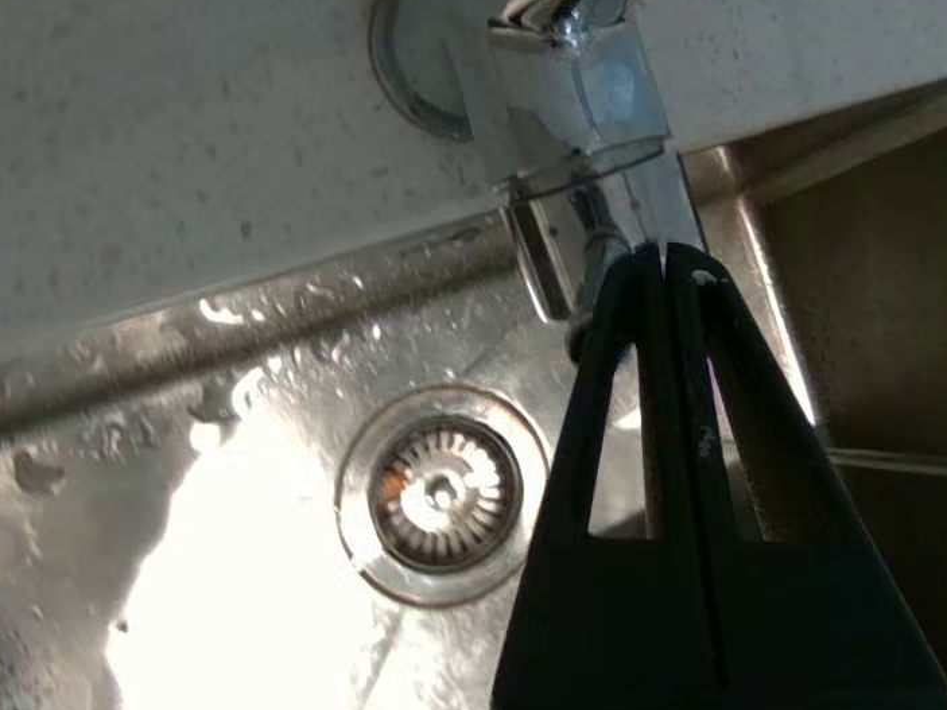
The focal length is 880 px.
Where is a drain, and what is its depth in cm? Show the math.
Location: (439, 489)
Endpoints: (409, 602), (466, 388)
Span in pixels = √((466 - 409)² + (602 - 388)²) = 221 px
Real span ≈ 11.9 cm
Depth = focal length · real span / span in pixels = 880 · 11.9 / 221 = 47.4 cm
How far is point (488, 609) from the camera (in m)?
0.49
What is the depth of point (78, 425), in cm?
41.8
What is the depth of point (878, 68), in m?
0.32
